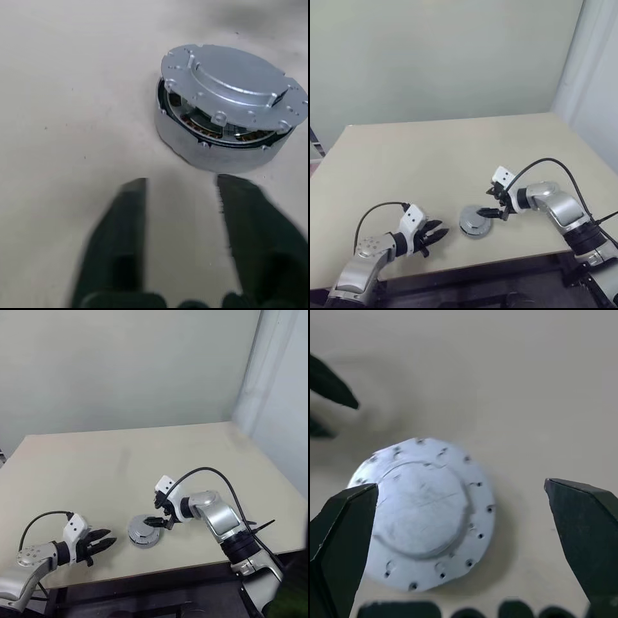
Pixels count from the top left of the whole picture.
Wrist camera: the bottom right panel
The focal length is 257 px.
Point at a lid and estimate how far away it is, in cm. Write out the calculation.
Location: (422, 514)
Opposite edges: (410, 439), (440, 584)
Apparent size = sqrt((440 - 410)^2 + (584 - 439)^2) = 148 px
Real size ≈ 9.2 cm
Distance = focal length * real size / apparent size = 257 * 9.2 / 148 = 16.0 cm
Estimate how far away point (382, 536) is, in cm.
14.8
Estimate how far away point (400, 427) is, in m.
0.222
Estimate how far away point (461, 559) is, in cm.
14.8
